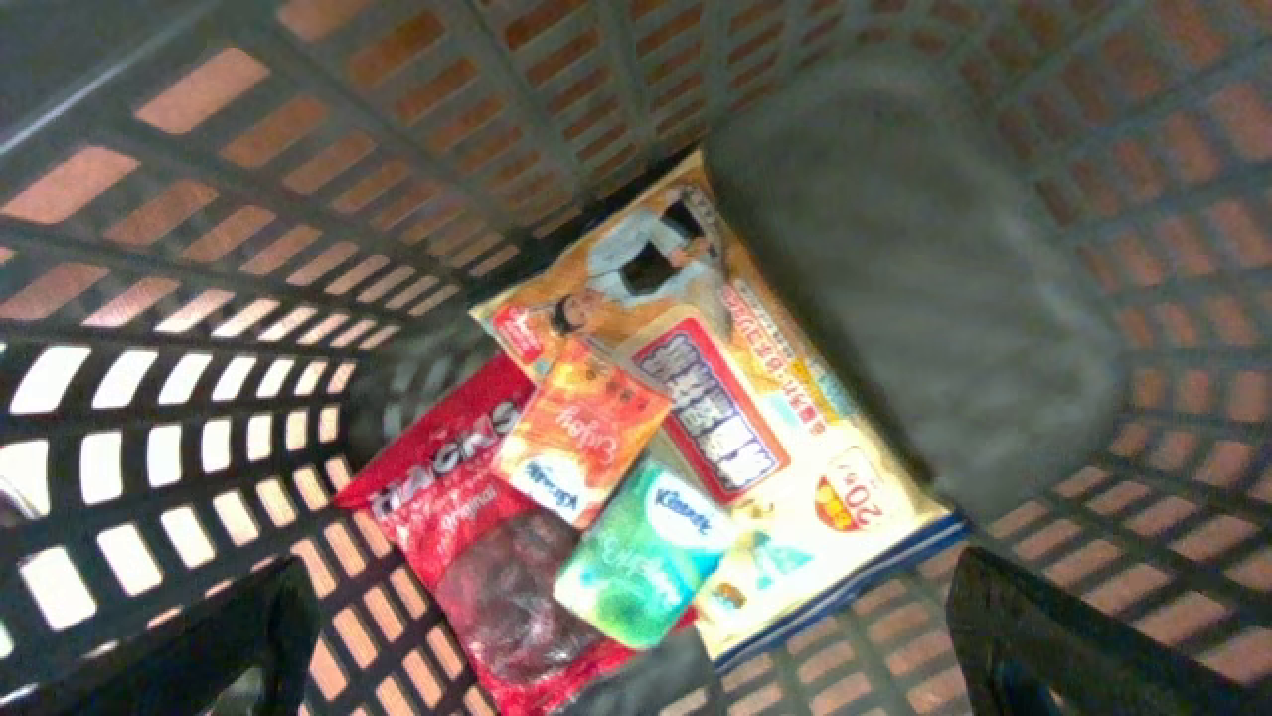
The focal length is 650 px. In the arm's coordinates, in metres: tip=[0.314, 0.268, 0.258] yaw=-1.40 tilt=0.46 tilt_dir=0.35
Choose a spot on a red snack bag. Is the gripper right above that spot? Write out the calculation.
Red snack bag: at (487, 547)
Spot straight below the gripper: (676, 428)
Gap right in the image: about -0.087 m
Gap up in the image: about -0.056 m
Image right, in the arm's axes = (cos(yaw), sin(yaw)) = (cos(-1.40), sin(-1.40)) = (0.170, -0.985)
Image up, in the arm's axes = (-sin(yaw), cos(yaw)) = (0.985, 0.170)
Move = gap right * image right + gap up * image up = -0.087 * (0.170, -0.985) + (-0.056) * (0.985, 0.170) = (-0.070, 0.076) m
Goal = tip + move = (0.314, 0.268) + (-0.070, 0.076) = (0.244, 0.344) m
Length of the move = sqrt((-0.070)^2 + 0.076^2) = 0.103 m
Lined up (within 0.02 m)? 0.103 >= 0.02, so no
